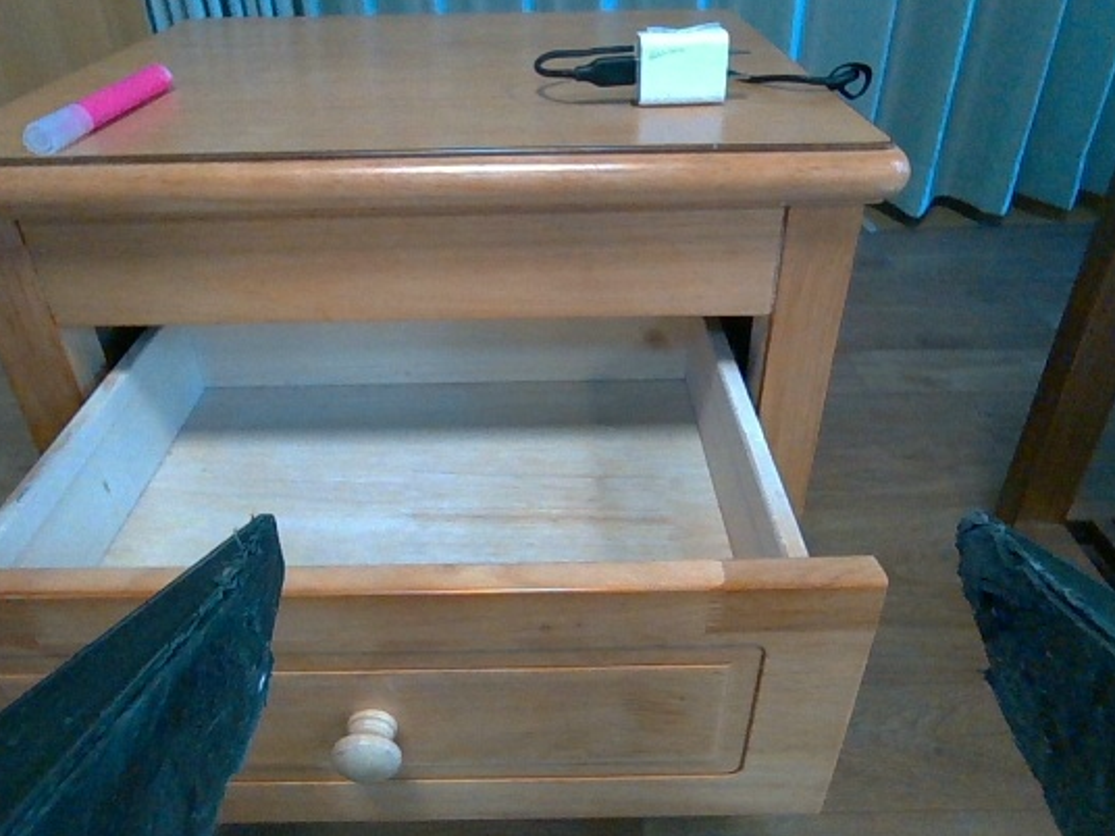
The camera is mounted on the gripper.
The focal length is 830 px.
the round knob - width	2.2 cm
